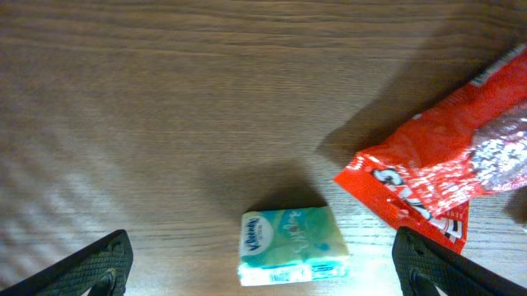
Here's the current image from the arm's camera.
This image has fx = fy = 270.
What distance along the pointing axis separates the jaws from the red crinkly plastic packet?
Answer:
Around 0.07 meters forward.
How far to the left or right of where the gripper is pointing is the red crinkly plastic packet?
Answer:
0.11 meters right, roughly.
